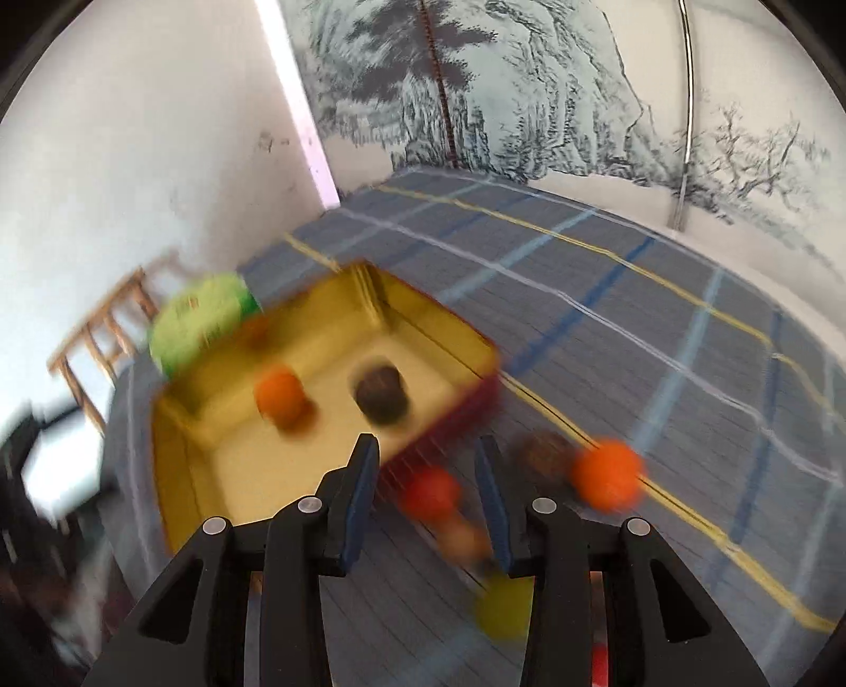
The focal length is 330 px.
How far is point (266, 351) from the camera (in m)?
0.271
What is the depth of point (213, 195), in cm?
74.7
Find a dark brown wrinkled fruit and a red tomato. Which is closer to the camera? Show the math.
Dark brown wrinkled fruit: pixel (380, 395), depth ≈ 21.1 cm
Red tomato: pixel (433, 494), depth ≈ 15.7 cm
Compare the depths: 15.7 < 21.1
Answer: red tomato
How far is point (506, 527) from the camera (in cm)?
7.1
